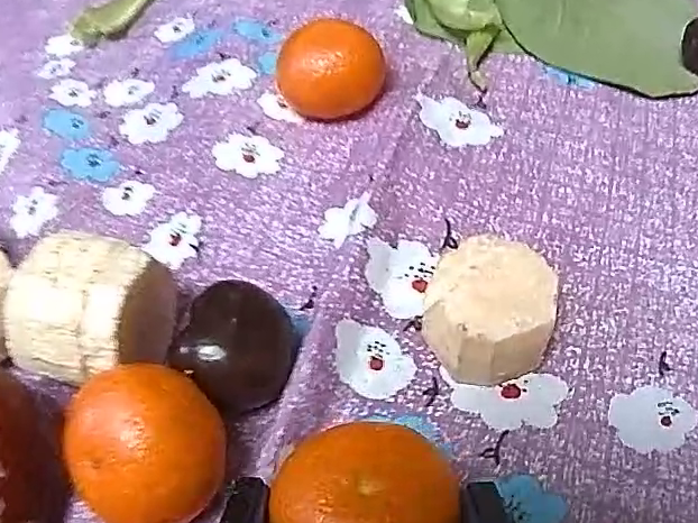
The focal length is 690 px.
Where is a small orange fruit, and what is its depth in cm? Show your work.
Pixel: (333, 64)
Edge pixels: (276, 69), (385, 69)
Span in pixels = 385 - 276 = 109 px
Actual span ~ 3.4 cm
Depth = focal length * actual span / span in pixels = 690 * 3.4 / 109 = 21.5 cm
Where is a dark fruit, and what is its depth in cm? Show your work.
Pixel: (240, 342)
Edge pixels: (191, 304), (284, 387)
Span in pixels = sqrt((284 - 191)**2 + (387 - 304)**2) = 125 px
Actual span ~ 2.6 cm
Depth = focal length * actual span / span in pixels = 690 * 2.6 / 125 = 14.4 cm
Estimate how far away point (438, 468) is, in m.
0.114
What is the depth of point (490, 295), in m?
0.144
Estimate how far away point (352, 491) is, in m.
0.106
